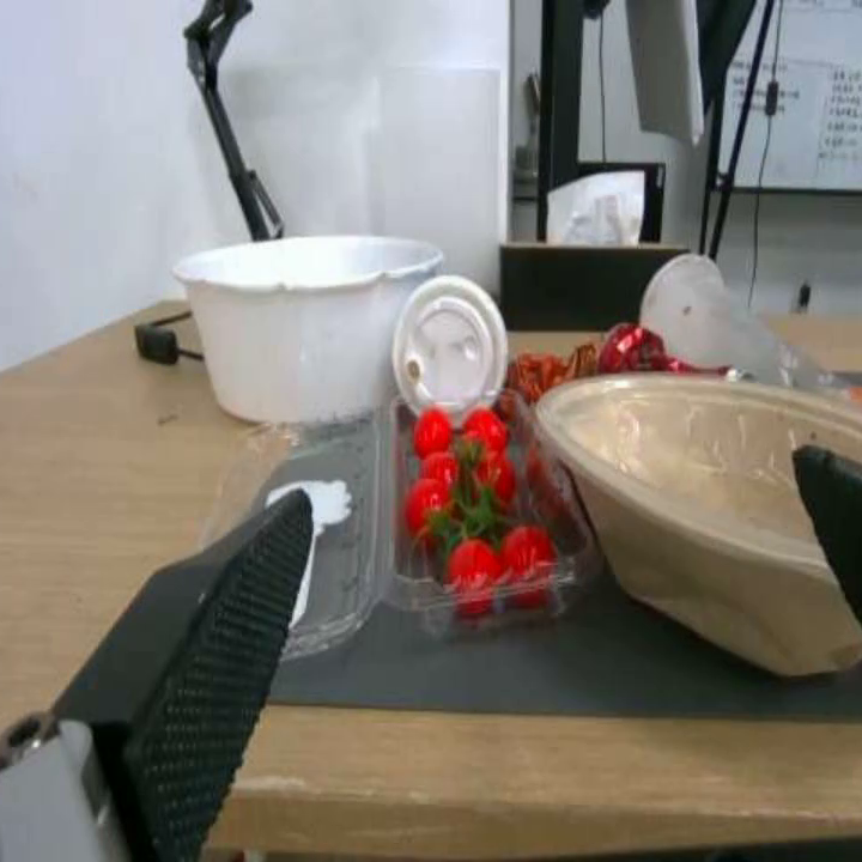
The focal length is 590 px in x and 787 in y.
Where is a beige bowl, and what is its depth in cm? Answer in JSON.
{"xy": [678, 459], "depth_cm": 32.7}
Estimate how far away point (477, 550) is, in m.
0.28
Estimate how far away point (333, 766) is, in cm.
21.4
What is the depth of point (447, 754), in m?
0.22
